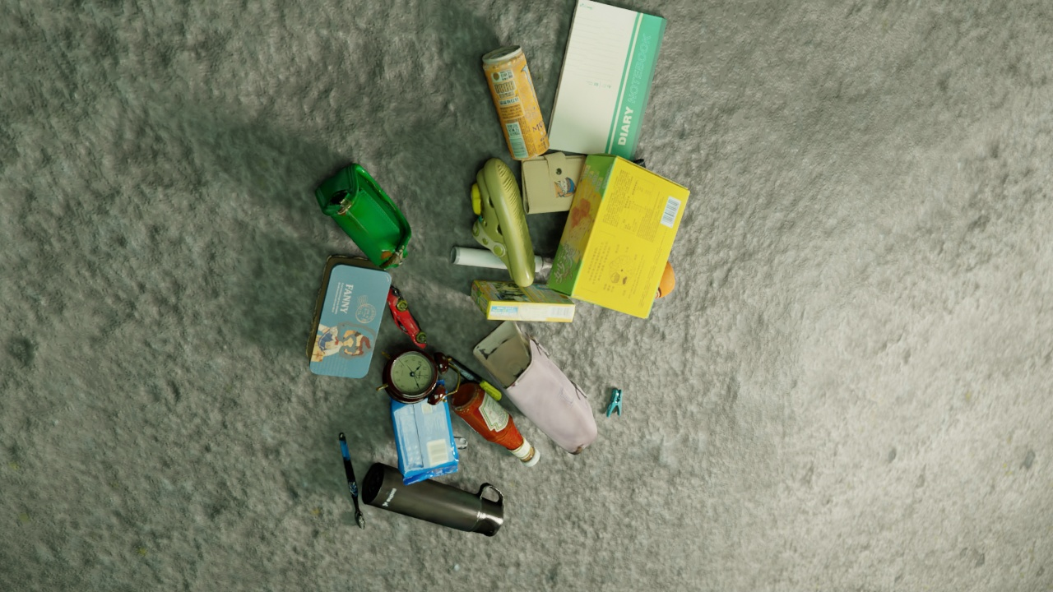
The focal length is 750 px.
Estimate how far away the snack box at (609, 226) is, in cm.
111.7
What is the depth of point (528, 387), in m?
1.134
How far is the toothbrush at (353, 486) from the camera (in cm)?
120.7
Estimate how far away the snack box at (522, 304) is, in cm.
114.3
